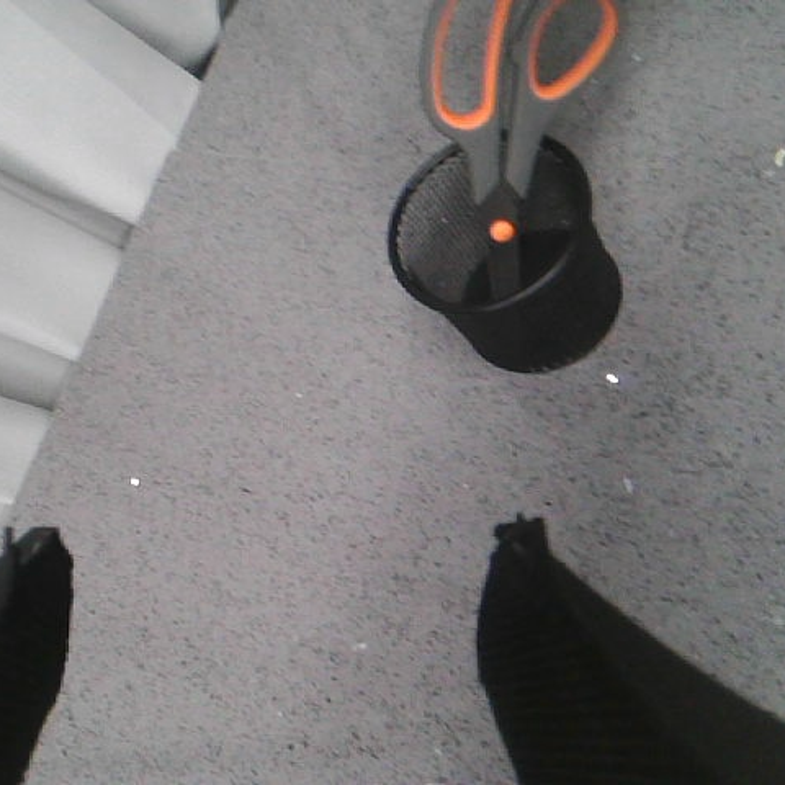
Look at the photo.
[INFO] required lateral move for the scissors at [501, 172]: Right
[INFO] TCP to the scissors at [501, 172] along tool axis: 263 millimeters
